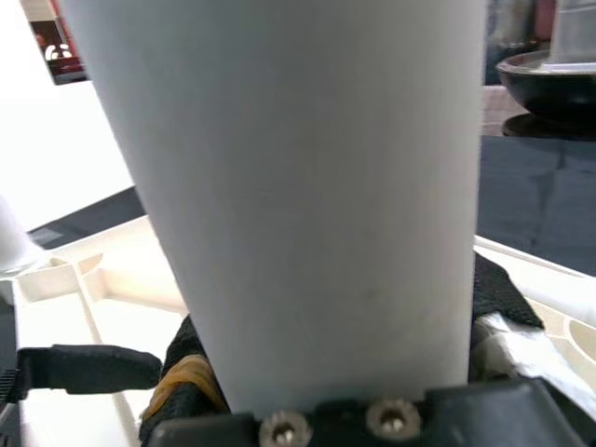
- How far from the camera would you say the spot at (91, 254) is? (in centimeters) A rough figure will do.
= 37
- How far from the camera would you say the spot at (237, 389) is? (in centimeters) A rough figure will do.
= 7
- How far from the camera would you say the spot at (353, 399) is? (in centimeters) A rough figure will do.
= 7
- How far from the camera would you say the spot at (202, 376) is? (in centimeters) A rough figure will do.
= 7
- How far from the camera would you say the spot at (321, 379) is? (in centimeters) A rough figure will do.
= 6
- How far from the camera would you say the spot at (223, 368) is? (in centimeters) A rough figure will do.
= 7
